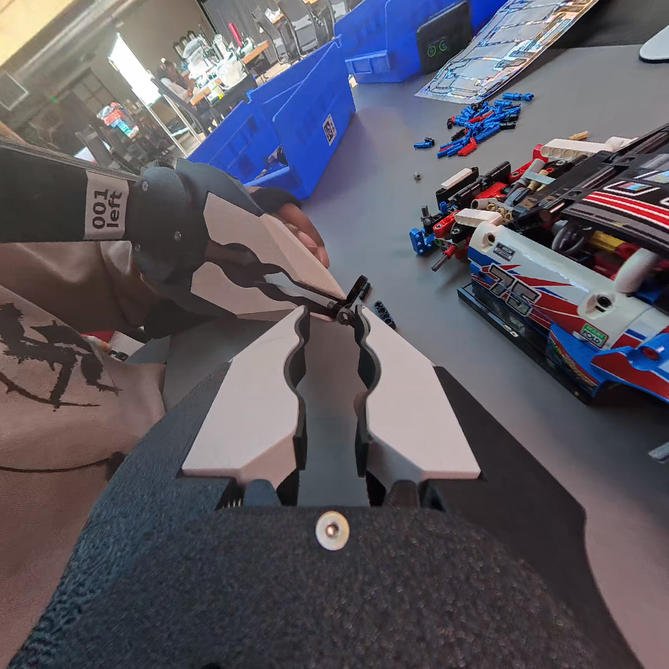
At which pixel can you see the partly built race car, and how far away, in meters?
(561, 282), 0.127 meters

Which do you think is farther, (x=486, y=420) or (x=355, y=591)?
(x=486, y=420)

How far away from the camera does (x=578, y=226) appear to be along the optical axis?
5.11 inches

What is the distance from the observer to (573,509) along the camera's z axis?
117mm

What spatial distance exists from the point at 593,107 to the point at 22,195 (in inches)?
16.18

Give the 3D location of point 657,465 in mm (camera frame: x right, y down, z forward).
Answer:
(130, 53, 113)

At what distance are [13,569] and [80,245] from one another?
11.86 inches

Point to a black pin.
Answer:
(365, 289)

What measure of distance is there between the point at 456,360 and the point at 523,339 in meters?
0.037

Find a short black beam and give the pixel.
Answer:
(383,313)

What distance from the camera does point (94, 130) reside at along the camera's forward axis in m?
3.445

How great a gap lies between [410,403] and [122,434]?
25.3 centimetres

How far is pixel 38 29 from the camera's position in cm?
412.7

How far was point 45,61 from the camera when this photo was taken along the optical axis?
13.855ft

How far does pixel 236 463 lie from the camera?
0.064 metres

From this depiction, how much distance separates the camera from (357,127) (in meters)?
0.476

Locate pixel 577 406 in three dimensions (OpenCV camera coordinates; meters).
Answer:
(0.117, 0.035, 0.135)

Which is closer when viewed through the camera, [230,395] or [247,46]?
[230,395]

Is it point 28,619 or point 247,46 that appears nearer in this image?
point 28,619

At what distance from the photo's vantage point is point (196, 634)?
39 mm
